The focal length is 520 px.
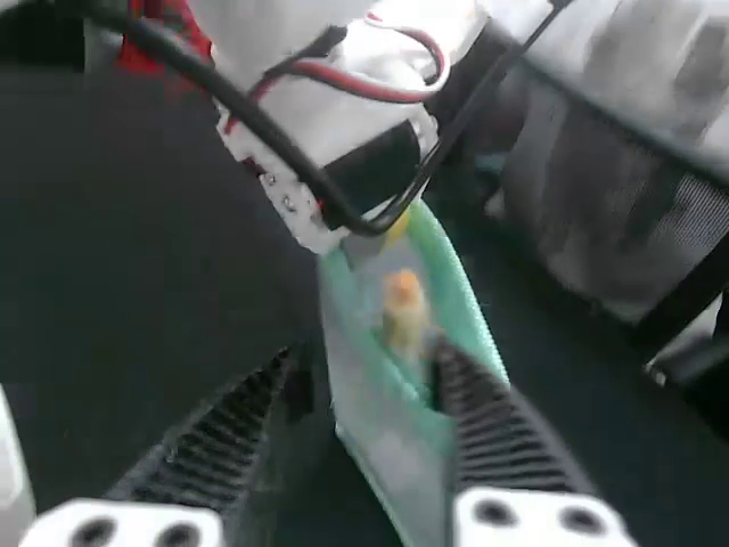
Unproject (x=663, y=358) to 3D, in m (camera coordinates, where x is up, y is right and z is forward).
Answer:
(-0.083, 0.274, 0.466)

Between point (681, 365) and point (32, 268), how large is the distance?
52.8 centimetres

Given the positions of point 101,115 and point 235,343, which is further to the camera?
point 101,115

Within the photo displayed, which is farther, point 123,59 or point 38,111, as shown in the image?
point 123,59

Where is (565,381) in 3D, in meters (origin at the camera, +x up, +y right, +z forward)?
(-0.092, 0.165, 0.413)

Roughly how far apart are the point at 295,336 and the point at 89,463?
14.4 cm

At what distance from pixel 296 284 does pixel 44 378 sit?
17.4cm

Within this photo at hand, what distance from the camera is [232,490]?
8.3 cm

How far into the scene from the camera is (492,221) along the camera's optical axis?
53.6 centimetres

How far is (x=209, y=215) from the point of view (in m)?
0.422

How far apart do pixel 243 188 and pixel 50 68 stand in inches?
8.98

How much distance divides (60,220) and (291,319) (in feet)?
0.595

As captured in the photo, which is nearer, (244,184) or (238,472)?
(238,472)

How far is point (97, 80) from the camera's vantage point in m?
0.502

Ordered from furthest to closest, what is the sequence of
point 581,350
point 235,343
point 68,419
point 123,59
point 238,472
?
point 123,59, point 581,350, point 235,343, point 68,419, point 238,472

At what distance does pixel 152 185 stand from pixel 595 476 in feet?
1.319

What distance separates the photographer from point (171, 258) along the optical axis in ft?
1.253

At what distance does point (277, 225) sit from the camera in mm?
438

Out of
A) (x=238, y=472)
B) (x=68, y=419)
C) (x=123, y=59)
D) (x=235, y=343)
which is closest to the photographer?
(x=238, y=472)

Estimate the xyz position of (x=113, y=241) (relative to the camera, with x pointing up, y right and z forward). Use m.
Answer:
(0.018, -0.178, 0.377)

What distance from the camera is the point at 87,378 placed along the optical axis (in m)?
0.304

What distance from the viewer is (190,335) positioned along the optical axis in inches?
13.49

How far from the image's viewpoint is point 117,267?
36.3 cm
